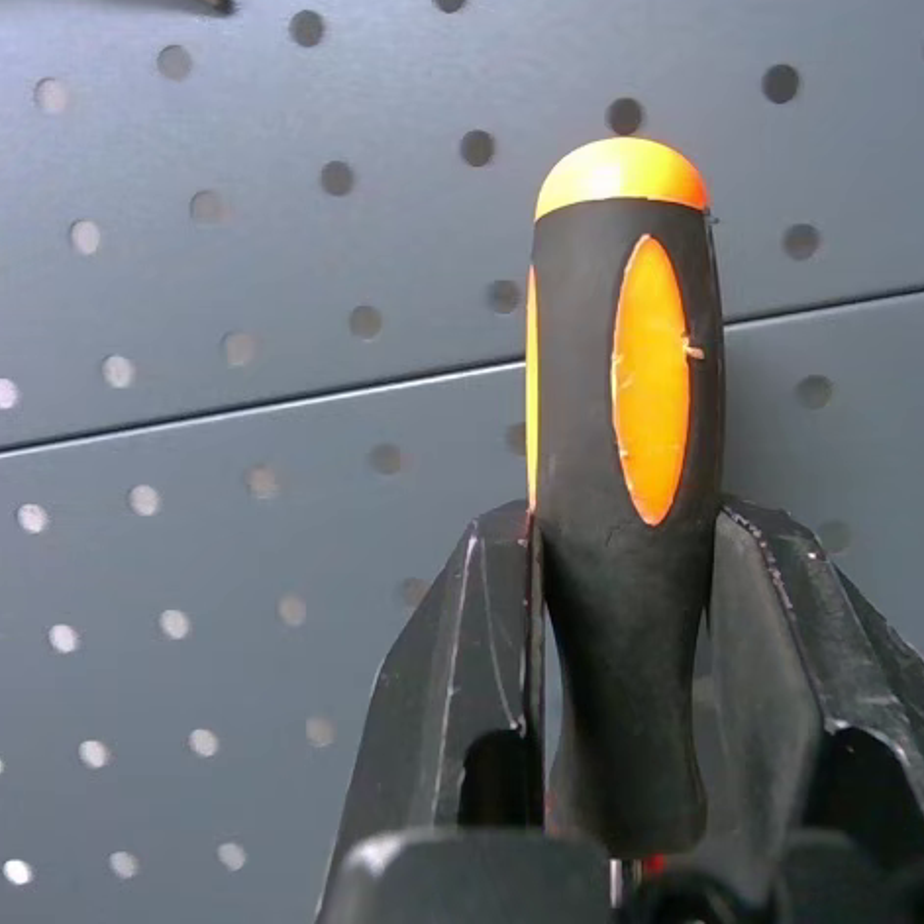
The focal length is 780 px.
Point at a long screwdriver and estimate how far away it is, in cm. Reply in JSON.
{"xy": [626, 456], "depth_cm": 8.6}
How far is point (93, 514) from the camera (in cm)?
14.6
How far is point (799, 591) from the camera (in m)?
0.075
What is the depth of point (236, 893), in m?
0.155
